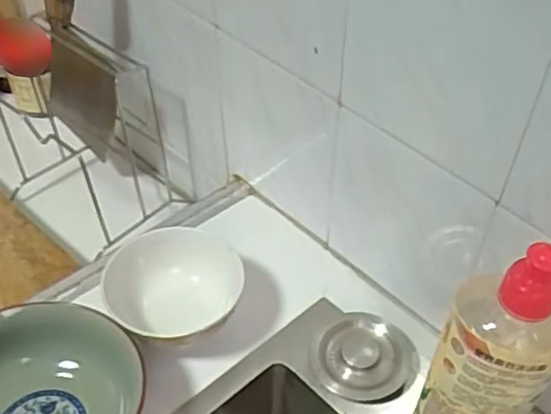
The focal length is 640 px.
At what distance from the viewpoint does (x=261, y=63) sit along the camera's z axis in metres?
0.602

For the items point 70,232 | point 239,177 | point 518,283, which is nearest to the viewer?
point 518,283

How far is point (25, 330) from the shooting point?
497 millimetres

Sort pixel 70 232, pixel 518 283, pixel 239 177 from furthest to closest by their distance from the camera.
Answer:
pixel 70 232 > pixel 239 177 > pixel 518 283

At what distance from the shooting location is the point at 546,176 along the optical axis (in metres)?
0.384

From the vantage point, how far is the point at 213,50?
620 millimetres

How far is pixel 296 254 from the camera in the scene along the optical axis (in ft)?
1.990

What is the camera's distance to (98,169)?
80.5cm

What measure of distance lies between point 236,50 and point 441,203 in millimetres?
237

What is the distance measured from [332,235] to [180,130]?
0.264m

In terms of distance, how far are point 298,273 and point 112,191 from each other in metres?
0.318

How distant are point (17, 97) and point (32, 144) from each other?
0.447ft

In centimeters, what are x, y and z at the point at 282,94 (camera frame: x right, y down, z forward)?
(0.8, -11.1, 63.4)

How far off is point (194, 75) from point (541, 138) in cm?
39.4

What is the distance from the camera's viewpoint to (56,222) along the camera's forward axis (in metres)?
0.776

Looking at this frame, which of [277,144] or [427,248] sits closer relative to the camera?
[427,248]

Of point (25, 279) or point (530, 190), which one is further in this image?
point (25, 279)

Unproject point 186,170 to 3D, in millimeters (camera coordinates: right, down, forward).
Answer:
(-105, -43, 771)

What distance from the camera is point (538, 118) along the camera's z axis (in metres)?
0.368

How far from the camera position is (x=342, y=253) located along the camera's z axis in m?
0.629

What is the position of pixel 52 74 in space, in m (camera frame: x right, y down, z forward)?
(-0.278, -0.165, 0.832)

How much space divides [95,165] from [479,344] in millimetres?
581

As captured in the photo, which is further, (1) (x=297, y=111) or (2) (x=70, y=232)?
(2) (x=70, y=232)
